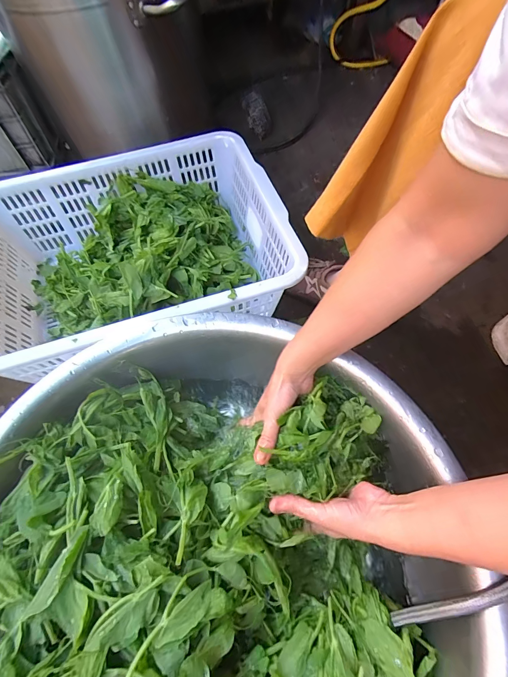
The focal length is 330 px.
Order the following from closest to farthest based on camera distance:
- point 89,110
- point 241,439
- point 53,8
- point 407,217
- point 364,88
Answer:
point 407,217, point 241,439, point 53,8, point 89,110, point 364,88

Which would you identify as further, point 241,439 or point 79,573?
point 241,439

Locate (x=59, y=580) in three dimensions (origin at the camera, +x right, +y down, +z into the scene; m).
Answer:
(-0.173, 0.215, 0.295)

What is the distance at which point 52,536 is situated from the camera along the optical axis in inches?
12.69

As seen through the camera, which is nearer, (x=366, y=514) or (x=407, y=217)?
(x=407, y=217)

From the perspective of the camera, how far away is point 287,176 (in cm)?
88.4

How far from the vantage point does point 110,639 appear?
0.278 meters

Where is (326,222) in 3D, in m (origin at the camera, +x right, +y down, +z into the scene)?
(0.092, -0.147, 0.421)

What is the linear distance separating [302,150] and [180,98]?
0.347m

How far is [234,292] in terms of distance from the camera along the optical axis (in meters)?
0.473

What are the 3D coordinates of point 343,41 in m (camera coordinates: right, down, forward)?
(0.285, -0.947, 1.060)

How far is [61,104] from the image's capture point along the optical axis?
2.463 ft

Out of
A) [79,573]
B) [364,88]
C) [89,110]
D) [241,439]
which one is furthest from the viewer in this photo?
[364,88]

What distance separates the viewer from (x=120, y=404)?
42.8cm

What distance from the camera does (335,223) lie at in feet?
1.433

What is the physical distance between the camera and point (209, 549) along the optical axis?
35.1cm

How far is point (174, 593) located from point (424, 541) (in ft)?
0.763

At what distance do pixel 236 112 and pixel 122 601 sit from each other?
124.6 centimetres

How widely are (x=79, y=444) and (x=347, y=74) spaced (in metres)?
1.299

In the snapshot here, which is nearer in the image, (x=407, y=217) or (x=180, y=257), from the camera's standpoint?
(x=407, y=217)

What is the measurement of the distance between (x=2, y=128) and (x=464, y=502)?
1.059m

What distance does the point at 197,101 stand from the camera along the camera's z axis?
0.922 meters

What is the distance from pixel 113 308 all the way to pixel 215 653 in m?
0.483
